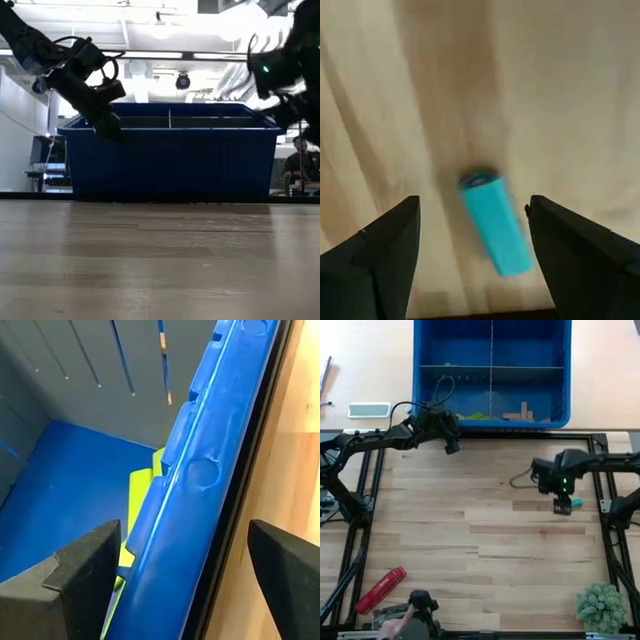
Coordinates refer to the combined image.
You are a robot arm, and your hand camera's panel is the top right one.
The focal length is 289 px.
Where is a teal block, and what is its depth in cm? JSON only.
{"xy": [497, 222], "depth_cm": 16.4}
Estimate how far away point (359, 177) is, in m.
0.167
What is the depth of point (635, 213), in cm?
17.0
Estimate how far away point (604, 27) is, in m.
0.125
